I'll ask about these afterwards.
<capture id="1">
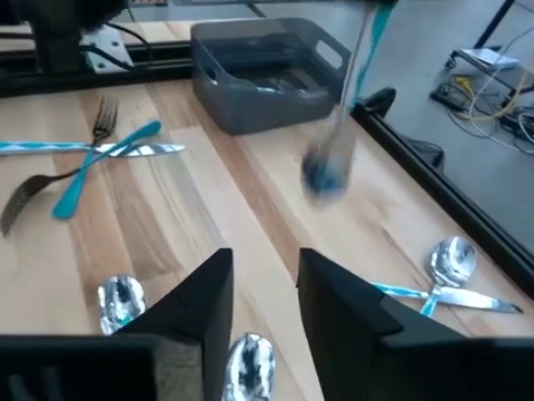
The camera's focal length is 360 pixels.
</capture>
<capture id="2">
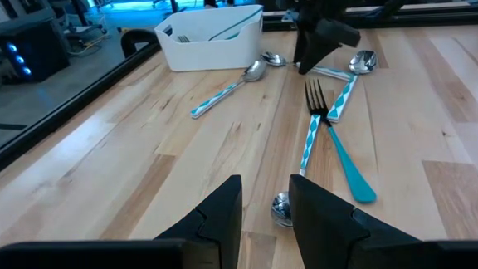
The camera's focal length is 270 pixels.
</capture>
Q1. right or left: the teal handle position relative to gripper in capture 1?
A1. Left

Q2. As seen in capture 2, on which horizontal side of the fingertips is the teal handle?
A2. Right

